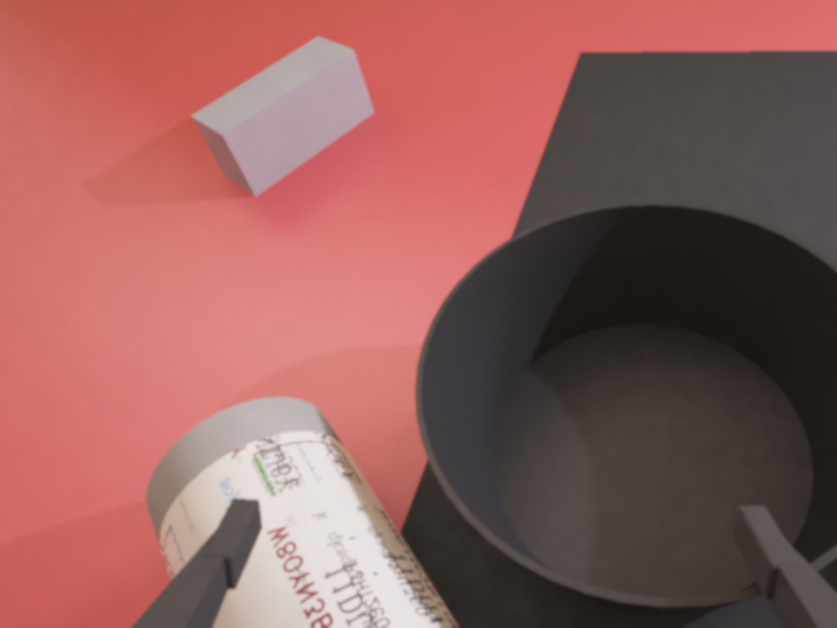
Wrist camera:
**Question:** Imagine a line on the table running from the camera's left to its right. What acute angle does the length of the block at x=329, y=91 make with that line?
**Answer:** Approx. 43°.

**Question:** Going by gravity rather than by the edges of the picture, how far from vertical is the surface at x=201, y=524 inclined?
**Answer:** Approx. 68°.

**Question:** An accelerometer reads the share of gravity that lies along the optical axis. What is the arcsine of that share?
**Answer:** Approx. 48°.

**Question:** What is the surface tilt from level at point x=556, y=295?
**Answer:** Approx. 75°.

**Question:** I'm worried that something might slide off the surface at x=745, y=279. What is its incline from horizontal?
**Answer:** Approx. 75°.

